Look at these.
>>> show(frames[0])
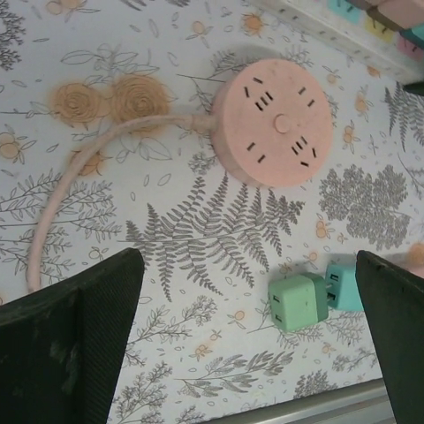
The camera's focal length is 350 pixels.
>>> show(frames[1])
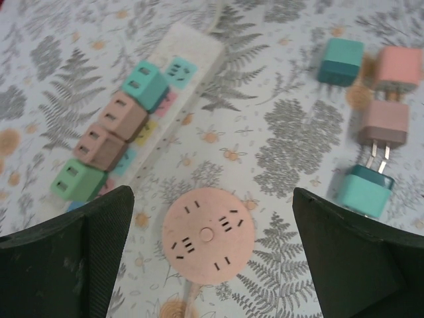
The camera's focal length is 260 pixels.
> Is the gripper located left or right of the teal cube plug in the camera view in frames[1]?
Left
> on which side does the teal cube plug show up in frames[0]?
Right
